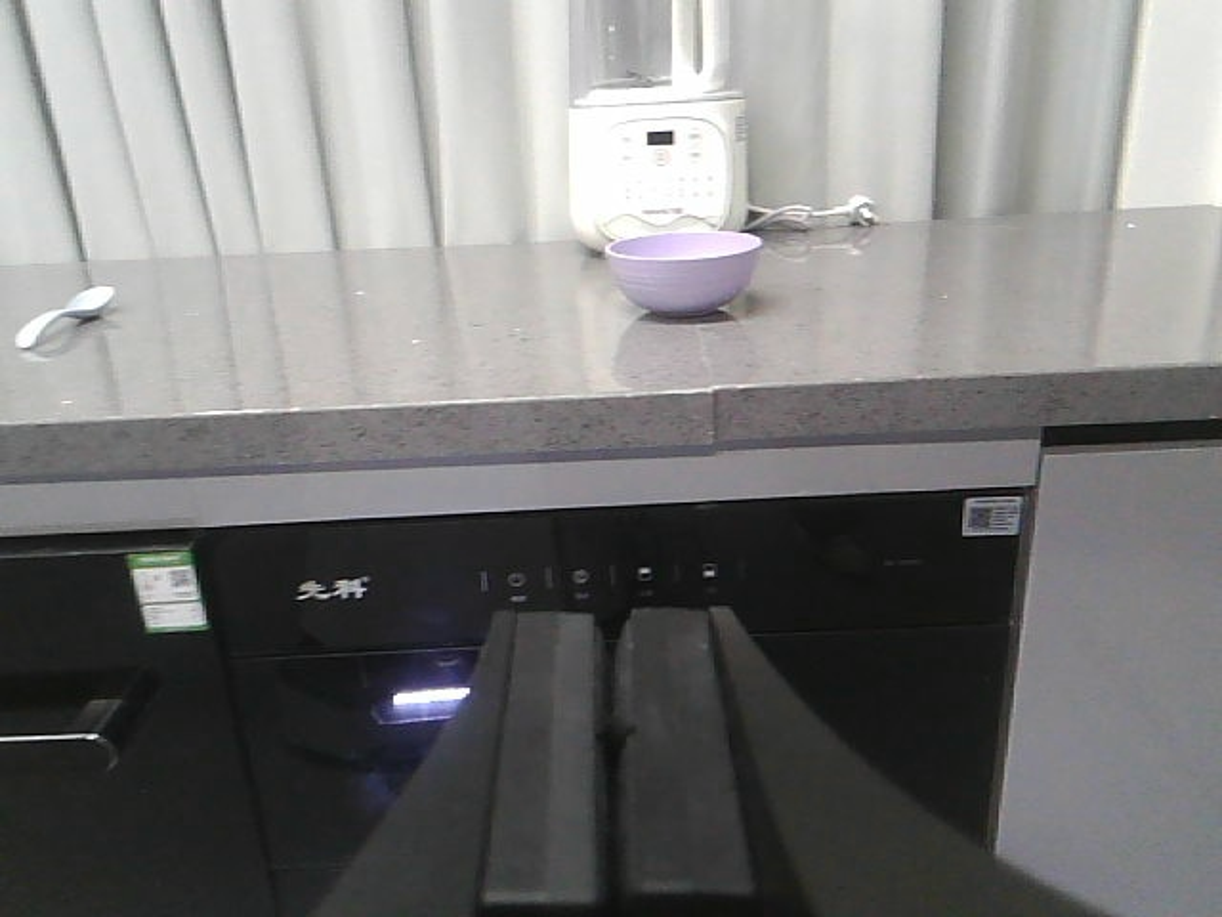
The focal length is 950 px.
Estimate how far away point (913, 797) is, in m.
0.764
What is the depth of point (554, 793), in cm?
8.3
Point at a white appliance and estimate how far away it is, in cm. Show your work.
Pixel: (655, 119)
Edge pixels: (569, 125), (745, 125)
Size in pixels = 745 - 569 = 176 px
Actual size ≈ 19.3 cm
Distance from the camera = focal length · actual size / size in pixels = 950 · 19.3 / 176 = 104.2 cm
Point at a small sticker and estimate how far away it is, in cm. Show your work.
Pixel: (986, 514)
Edge pixels: (963, 516), (1020, 516)
Size in pixels = 1020 - 963 = 57 px
Actual size ≈ 4.0 cm
Distance from the camera = focal length · actual size / size in pixels = 950 · 4.0 / 57 = 66.7 cm
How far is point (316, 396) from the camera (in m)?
0.665
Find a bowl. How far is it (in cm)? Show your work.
Pixel: (684, 276)
Edge pixels: (613, 274), (751, 274)
Size in pixels = 751 - 613 = 138 px
Actual size ≈ 11.5 cm
Distance from the camera = focal length · actual size / size in pixels = 950 · 11.5 / 138 = 79.2 cm
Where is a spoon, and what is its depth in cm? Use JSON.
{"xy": [90, 300], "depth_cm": 93.4}
